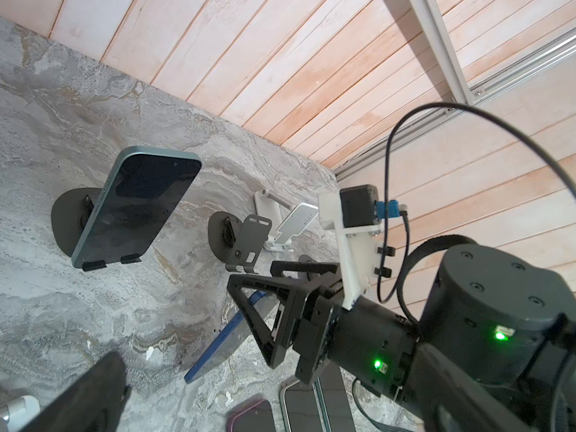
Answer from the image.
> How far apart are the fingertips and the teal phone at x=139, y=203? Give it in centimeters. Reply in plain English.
The distance from the fingertips to the teal phone at x=139, y=203 is 20.0 centimeters.
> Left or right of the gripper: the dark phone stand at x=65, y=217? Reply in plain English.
Horizontally, the dark phone stand at x=65, y=217 is offset from the gripper to the left.
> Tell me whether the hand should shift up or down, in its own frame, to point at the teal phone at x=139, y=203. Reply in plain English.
For pointing at the teal phone at x=139, y=203, the required vertical shift in gripper coordinates is down.
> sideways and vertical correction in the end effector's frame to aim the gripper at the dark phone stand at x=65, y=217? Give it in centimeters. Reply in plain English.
To center the dark phone stand at x=65, y=217 on the tool axis, the gripper moves 21.1 centimeters left and 6.8 centimeters down.
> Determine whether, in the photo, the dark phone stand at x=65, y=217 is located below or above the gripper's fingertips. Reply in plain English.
The dark phone stand at x=65, y=217 appears above the gripper's fingertips in the photo.
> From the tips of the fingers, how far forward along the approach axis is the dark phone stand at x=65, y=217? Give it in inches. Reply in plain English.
For the fingertips to be even with the dark phone stand at x=65, y=217, the arm must advance 8.2 inches.
